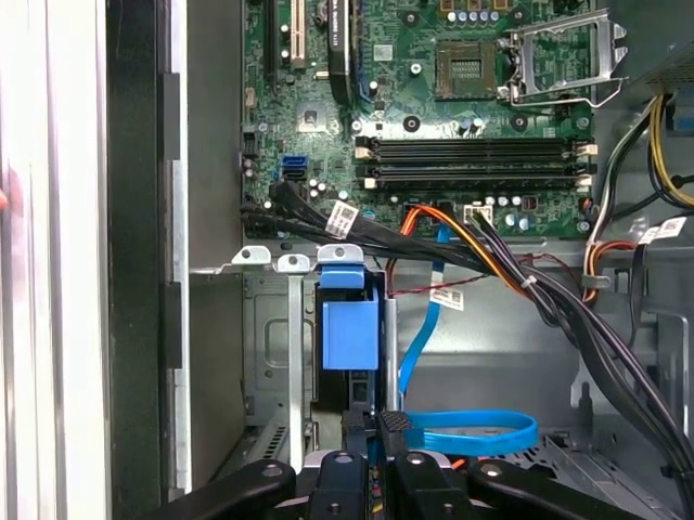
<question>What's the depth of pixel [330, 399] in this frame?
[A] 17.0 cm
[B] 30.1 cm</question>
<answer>A</answer>
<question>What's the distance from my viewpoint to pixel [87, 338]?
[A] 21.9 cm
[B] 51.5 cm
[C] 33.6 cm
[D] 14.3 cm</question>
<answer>C</answer>
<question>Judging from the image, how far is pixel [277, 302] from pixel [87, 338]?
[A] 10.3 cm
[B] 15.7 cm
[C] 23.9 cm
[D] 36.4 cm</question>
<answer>B</answer>
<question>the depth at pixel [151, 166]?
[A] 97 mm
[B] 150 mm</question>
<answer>B</answer>
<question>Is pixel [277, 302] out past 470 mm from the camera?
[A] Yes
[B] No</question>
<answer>B</answer>
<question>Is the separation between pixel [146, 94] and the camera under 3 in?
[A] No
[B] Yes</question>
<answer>A</answer>
